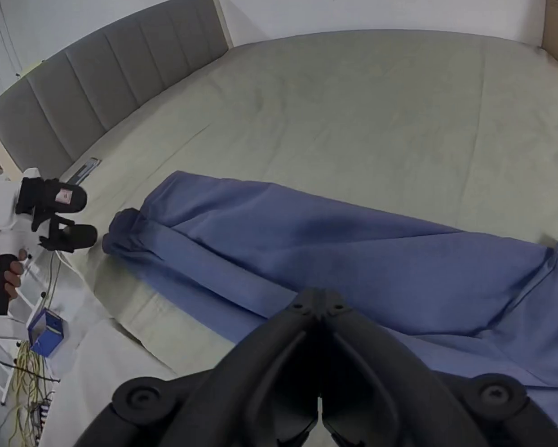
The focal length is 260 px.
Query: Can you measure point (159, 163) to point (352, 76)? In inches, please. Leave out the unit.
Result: 17.4
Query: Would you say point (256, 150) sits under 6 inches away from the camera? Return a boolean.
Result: false
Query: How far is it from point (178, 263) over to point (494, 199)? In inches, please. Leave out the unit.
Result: 13.8
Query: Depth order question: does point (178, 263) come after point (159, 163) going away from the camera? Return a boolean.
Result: false
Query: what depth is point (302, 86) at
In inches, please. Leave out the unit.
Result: 19.8
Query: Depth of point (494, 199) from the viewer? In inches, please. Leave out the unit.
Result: 8.3
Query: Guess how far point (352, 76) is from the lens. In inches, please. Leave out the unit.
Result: 19.0
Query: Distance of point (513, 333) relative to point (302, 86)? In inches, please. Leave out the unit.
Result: 21.9
